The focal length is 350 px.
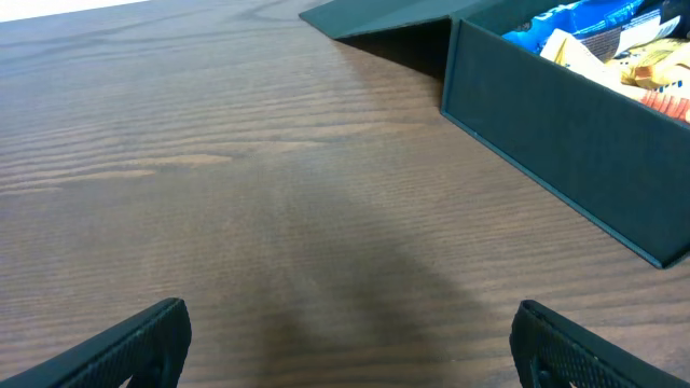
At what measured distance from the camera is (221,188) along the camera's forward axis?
265 millimetres

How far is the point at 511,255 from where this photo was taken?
0.711ft

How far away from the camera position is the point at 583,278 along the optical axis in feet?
0.672

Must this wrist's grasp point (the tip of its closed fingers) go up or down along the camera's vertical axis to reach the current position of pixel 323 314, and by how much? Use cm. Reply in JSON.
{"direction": "down", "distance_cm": 3.5}

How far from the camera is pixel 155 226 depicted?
0.247m

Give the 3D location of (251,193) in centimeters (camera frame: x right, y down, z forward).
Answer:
(-7.1, -0.1, 26.0)

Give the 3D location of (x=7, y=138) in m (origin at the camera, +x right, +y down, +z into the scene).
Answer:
(-0.313, -0.052, 0.318)

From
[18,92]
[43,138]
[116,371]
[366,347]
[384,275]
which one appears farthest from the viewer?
[18,92]

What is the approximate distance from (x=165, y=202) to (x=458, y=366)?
0.226 metres

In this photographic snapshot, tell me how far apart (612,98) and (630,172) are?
0.044 metres

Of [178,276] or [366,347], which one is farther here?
[178,276]

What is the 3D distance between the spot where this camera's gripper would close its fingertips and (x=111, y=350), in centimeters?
5.3

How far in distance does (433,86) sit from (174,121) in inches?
9.42

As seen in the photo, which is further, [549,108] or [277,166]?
[277,166]

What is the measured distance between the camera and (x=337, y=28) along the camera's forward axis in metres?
0.395

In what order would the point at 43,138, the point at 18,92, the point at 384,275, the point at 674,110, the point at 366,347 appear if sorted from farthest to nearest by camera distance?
the point at 18,92 → the point at 43,138 → the point at 674,110 → the point at 384,275 → the point at 366,347

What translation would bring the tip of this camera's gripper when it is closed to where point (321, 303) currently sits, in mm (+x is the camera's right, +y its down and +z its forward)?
(-14, 30, 111)

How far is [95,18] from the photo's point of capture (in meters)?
0.455

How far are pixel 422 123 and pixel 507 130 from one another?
6.8 centimetres

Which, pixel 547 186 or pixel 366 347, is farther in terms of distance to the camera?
pixel 547 186

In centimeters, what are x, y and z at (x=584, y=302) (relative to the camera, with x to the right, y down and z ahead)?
(13.4, 6.1, 19.7)

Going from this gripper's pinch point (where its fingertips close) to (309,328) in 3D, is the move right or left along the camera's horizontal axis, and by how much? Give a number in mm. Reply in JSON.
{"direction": "left", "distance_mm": 21}

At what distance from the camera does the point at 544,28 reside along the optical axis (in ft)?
0.914

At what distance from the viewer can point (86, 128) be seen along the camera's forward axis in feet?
1.047

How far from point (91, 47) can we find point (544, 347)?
525 mm

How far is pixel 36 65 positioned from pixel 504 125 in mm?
500

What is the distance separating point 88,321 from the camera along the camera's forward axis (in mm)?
208
